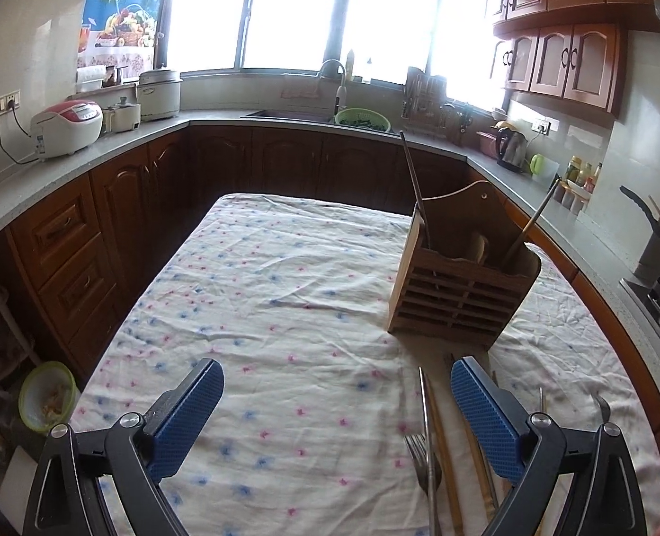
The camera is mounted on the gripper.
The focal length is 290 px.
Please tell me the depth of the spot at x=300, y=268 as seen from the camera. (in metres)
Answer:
0.41 metres.
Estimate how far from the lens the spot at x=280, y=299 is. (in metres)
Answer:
0.35 metres.
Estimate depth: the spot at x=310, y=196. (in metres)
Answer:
1.46 metres.
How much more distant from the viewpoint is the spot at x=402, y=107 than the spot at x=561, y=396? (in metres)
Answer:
1.33 metres.
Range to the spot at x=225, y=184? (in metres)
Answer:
1.43 metres.
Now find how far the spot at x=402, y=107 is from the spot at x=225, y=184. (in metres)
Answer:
1.16 metres.
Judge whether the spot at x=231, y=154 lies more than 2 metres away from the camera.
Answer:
No.
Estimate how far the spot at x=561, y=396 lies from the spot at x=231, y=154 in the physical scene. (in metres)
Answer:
1.53 metres.
